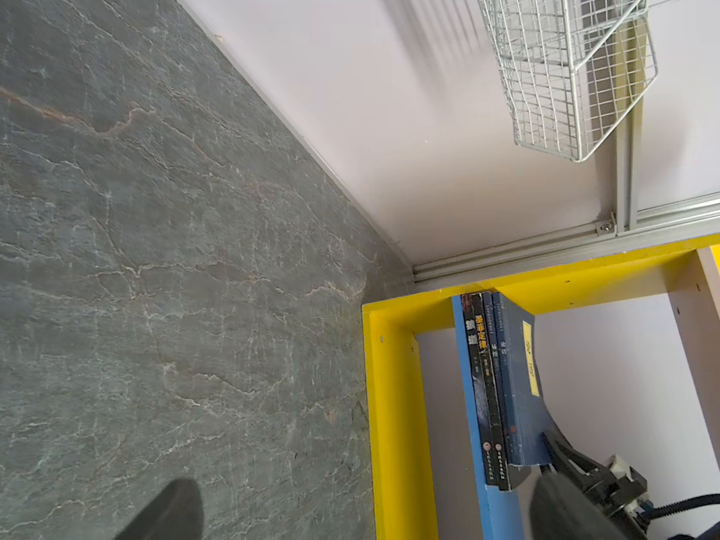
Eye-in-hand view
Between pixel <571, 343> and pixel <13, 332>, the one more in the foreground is pixel <13, 332>.
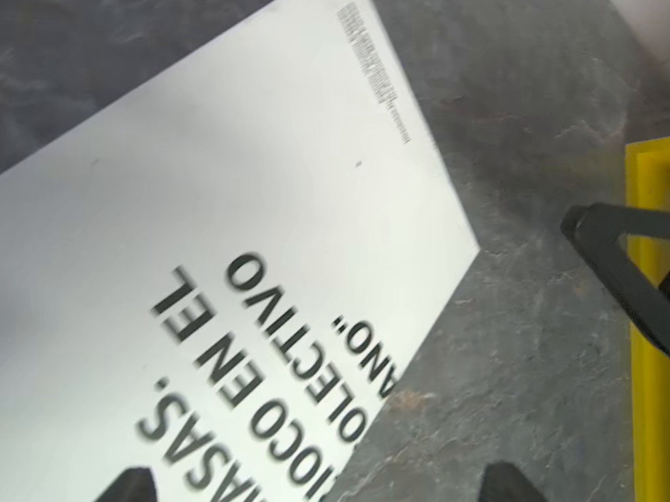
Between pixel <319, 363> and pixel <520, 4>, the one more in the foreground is pixel <319, 363>.
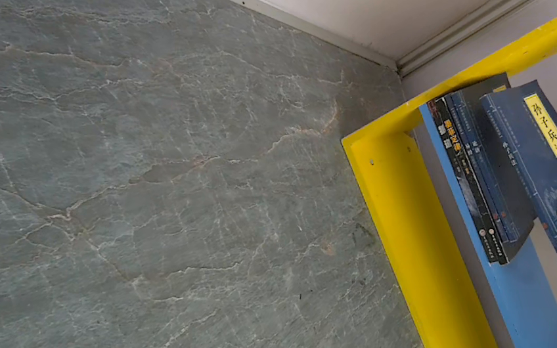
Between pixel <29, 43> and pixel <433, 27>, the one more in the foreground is pixel <29, 43>.
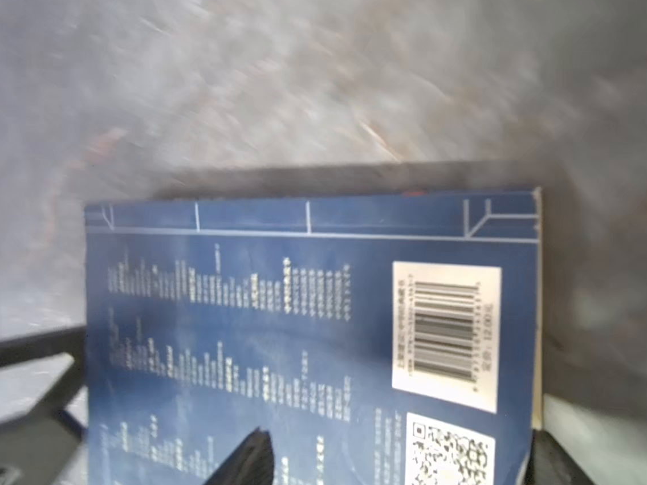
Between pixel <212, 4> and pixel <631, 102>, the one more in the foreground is pixel <631, 102>.
